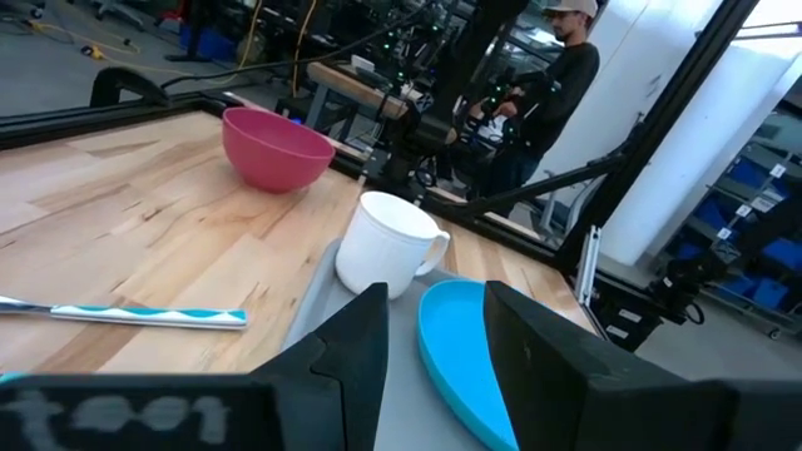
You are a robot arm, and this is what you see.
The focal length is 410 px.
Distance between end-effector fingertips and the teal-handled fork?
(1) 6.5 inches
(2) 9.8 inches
(2)
